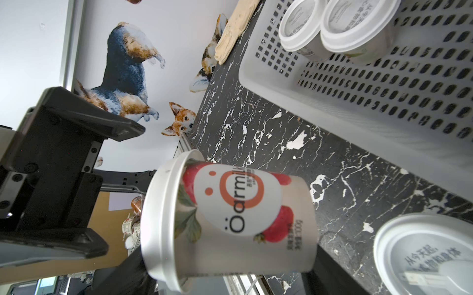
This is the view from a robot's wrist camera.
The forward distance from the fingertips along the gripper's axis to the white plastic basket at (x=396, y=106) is 0.137 meters.
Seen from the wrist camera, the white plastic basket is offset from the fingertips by 0.198 meters to the right.
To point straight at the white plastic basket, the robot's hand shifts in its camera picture up.
